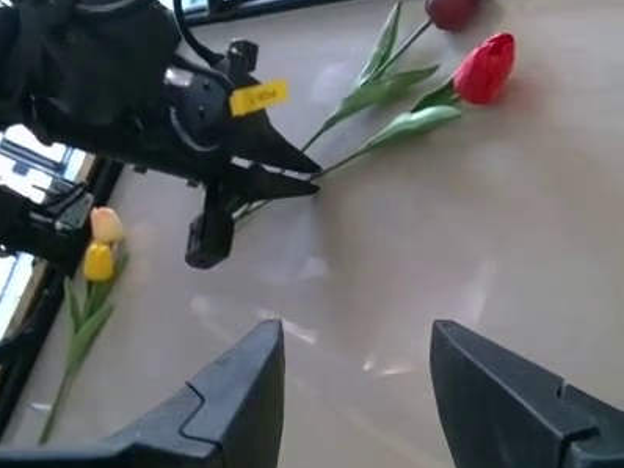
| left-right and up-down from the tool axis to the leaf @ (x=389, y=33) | right: 1.9 inches / up: 3.1 inches |
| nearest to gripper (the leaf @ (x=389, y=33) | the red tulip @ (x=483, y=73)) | the red tulip |
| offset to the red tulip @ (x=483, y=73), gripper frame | right: 3.6 inches / up: 2.0 inches / forward: 9.6 inches |
